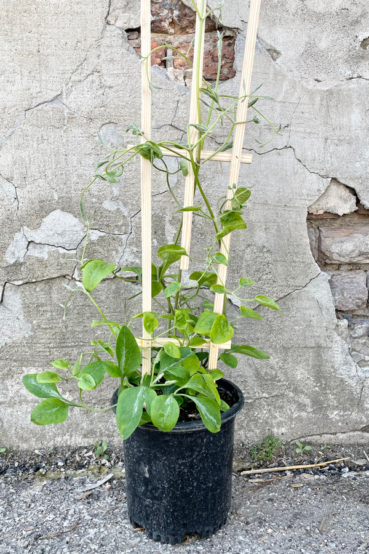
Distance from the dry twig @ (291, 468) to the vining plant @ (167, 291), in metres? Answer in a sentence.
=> Measured point to point, the vining plant @ (167, 291) and the dry twig @ (291, 468) are 0.408 m apart.
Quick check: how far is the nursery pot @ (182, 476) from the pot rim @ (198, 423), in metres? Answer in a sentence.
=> The distance of the nursery pot @ (182, 476) from the pot rim @ (198, 423) is about 0.077 m.
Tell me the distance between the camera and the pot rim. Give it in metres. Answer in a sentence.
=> By my estimate, the pot rim is 0.765 m from the camera.
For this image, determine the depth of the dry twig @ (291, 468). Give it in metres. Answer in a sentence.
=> The z-distance from the camera to the dry twig @ (291, 468) is 0.979 m.
